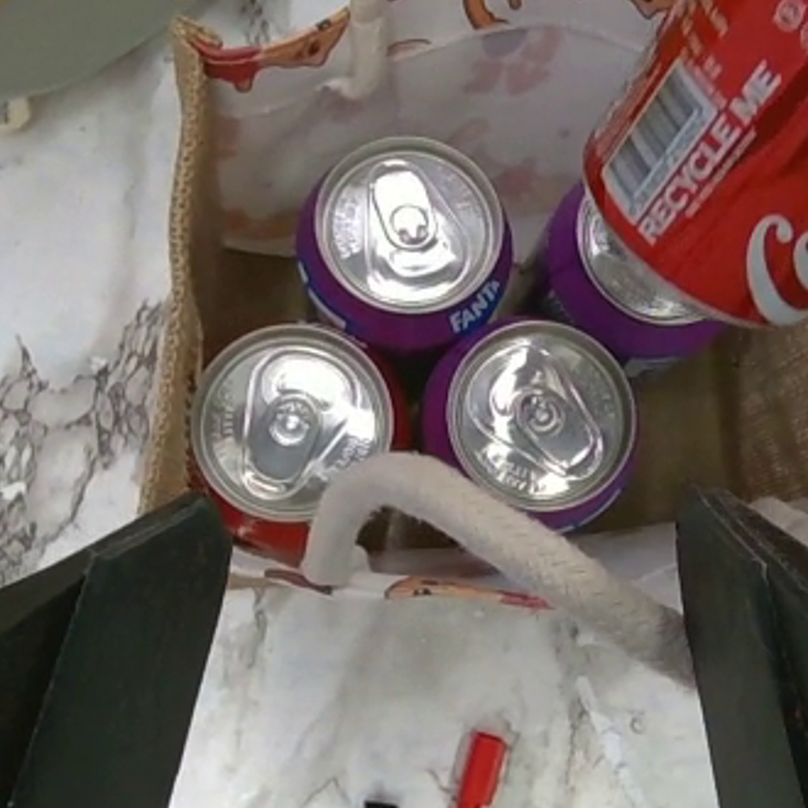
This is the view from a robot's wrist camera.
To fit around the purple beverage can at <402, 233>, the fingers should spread 6 cm.
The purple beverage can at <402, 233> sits 27 cm from the camera.
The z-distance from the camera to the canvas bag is 30 cm.
